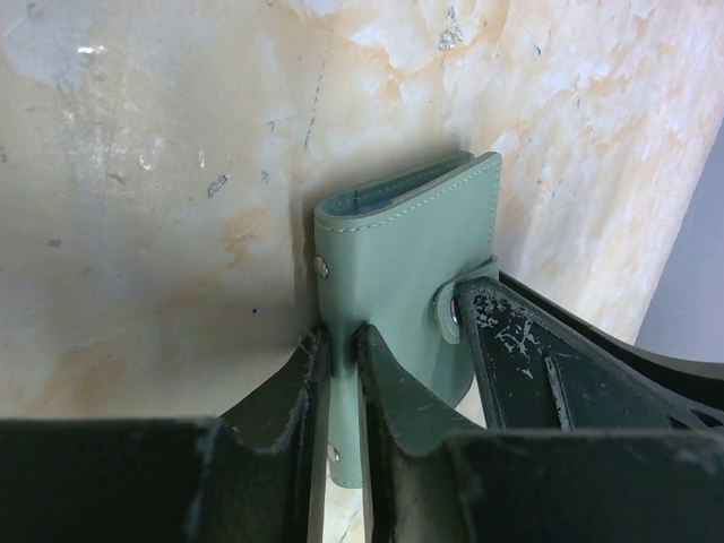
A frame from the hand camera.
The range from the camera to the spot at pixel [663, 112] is 12.9 in.
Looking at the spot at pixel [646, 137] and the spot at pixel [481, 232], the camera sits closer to the spot at pixel [481, 232].
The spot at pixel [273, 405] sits 3.3 in from the camera.
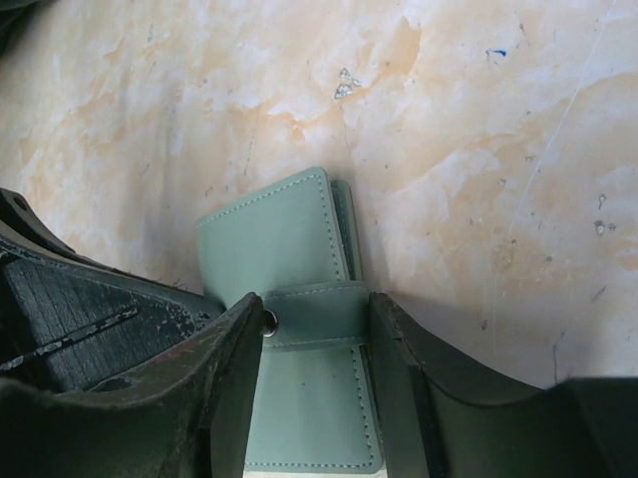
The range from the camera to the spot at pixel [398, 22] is 6.1 in.
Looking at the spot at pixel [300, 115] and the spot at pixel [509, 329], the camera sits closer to the spot at pixel [509, 329].
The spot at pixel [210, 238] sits 7.1 in from the camera.
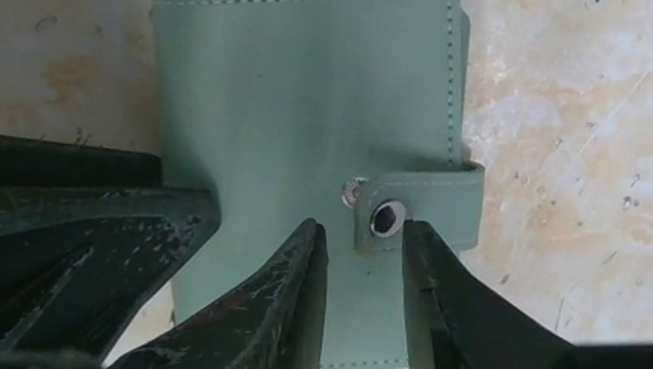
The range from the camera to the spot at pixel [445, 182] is 6.6 in.
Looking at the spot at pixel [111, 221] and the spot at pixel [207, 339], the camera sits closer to the spot at pixel [207, 339].
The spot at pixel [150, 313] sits 7.7 in from the camera.
